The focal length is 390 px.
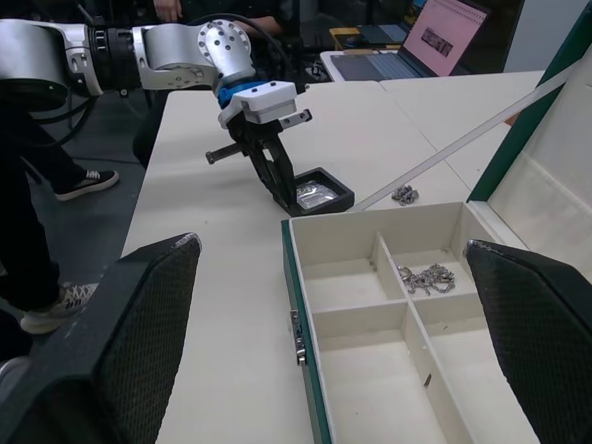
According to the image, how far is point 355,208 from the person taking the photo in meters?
0.330

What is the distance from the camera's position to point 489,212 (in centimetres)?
33.7

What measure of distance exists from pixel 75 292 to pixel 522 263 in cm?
134.3

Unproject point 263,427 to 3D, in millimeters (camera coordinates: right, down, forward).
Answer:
(-21, 134, 257)

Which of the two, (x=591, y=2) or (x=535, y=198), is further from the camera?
(x=535, y=198)

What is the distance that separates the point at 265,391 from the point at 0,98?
0.339 meters

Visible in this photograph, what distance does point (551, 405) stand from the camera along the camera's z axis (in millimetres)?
69

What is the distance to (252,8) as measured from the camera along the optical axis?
1.359 metres

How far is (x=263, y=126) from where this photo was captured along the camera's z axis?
1.311 ft

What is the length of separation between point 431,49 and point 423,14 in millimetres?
155

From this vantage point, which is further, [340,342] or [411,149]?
[411,149]

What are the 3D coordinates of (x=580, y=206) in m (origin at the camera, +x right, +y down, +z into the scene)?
(0.195, -0.011, 0.262)

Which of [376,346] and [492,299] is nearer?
[492,299]

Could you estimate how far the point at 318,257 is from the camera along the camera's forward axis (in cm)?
35.3

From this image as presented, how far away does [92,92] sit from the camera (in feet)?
1.265

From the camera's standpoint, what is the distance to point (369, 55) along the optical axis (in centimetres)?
130.2

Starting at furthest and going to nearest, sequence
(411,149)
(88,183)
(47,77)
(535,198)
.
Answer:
(88,183)
(411,149)
(47,77)
(535,198)

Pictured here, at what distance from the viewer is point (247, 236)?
1.308ft

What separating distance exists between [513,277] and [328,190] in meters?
0.359

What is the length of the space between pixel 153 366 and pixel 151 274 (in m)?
0.017

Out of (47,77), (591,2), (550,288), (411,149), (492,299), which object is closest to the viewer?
(550,288)

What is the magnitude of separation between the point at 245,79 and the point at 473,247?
0.355 metres

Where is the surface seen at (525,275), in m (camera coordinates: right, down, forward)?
(0.046, 0.011, 0.077)
